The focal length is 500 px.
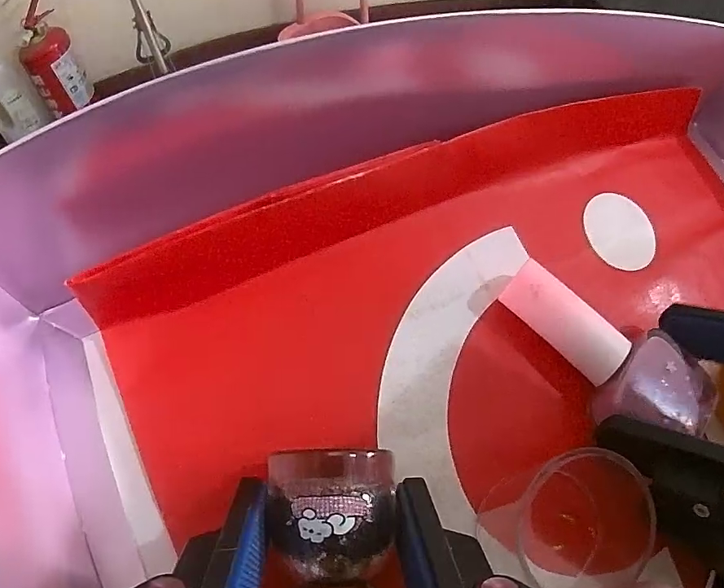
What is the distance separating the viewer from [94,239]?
0.421ft

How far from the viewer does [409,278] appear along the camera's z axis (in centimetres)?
15.6

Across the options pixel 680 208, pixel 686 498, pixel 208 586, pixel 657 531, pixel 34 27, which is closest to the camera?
pixel 208 586

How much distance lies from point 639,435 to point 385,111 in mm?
112

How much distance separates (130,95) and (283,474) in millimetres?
93

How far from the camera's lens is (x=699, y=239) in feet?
0.570

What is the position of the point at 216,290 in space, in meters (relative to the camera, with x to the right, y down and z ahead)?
(-0.044, -0.002, 0.148)

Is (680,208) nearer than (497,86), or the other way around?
(497,86)

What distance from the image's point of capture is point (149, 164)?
0.386 ft

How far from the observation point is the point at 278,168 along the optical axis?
138 millimetres

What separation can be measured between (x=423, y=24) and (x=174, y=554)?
156 mm

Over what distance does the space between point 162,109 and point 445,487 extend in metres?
0.122

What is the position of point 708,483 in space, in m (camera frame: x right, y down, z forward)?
(0.086, 0.042, 0.095)

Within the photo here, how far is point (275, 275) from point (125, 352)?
0.052 meters

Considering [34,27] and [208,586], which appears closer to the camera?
[208,586]

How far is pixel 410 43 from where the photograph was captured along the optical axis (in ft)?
0.393

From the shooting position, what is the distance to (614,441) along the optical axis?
124mm

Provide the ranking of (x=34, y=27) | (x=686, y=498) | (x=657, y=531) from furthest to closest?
(x=34, y=27) → (x=657, y=531) → (x=686, y=498)

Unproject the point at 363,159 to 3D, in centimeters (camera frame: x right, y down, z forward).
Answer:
(0.1, -4.1, 14.8)

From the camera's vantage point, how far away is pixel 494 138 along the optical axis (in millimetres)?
155

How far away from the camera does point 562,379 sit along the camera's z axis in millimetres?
147

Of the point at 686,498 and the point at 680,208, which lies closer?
the point at 686,498
